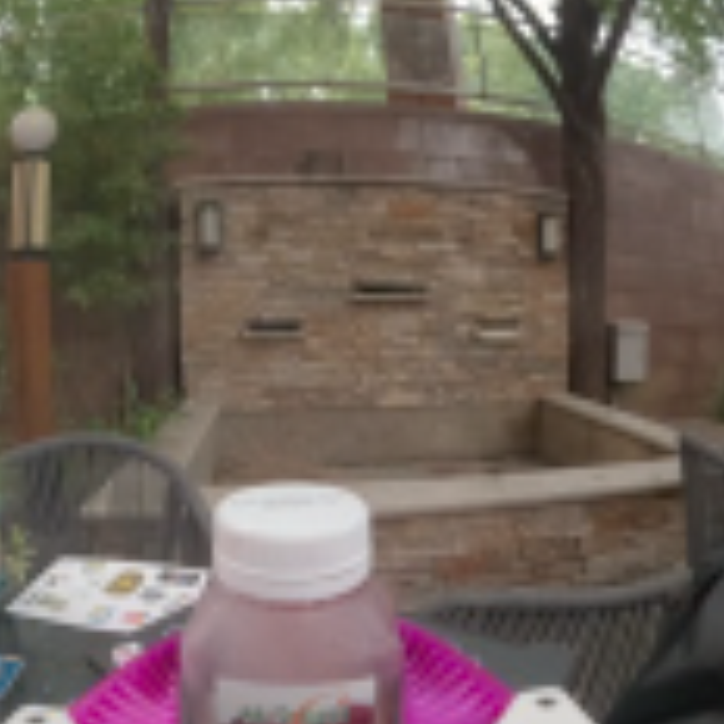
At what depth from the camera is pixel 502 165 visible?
349.1 cm

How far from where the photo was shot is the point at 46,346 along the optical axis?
7.622ft

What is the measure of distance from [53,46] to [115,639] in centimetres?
337.6

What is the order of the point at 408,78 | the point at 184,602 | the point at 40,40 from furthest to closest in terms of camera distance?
the point at 408,78 → the point at 40,40 → the point at 184,602

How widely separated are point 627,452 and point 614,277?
1.61 m

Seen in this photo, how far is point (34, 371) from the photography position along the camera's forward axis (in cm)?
226.2

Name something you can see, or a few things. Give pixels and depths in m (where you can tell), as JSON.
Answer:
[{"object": "small bottle", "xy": [290, 702]}, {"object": "pale pinkish-white cap", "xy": [290, 539]}, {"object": "dark metal chair", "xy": [102, 489]}, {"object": "wooden post", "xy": [34, 190], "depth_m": 2.218}, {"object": "low stone ledge", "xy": [527, 489]}, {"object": "brick fireplace", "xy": [383, 265], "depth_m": 3.435}]

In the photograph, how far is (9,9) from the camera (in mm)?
2338

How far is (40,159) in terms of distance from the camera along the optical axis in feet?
7.35

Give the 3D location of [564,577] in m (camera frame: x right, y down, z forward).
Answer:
(0.667, 0.664, 1.560)

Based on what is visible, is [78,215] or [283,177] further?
[283,177]

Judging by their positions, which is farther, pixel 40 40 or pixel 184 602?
pixel 40 40

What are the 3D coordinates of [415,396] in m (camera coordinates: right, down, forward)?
(0.347, 0.216, 3.520)

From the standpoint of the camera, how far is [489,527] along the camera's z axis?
4.984 feet

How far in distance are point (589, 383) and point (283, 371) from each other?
2.07 metres

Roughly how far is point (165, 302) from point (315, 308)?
0.93 m

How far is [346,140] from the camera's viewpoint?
3344 millimetres

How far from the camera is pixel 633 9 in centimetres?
271.6
